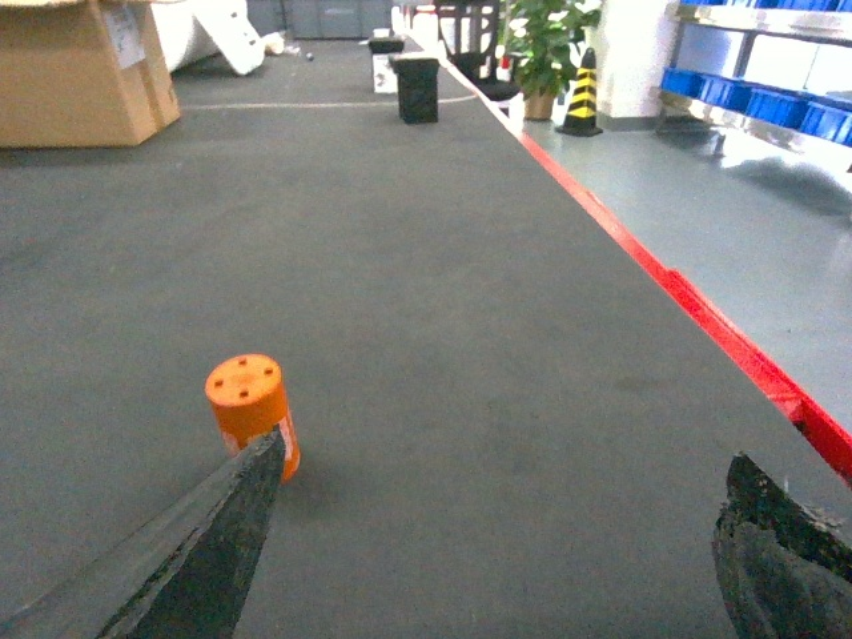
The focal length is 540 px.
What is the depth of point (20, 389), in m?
0.44
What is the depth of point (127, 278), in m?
0.60
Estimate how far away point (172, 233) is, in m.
0.71
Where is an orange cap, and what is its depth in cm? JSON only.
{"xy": [250, 406], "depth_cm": 31.3}
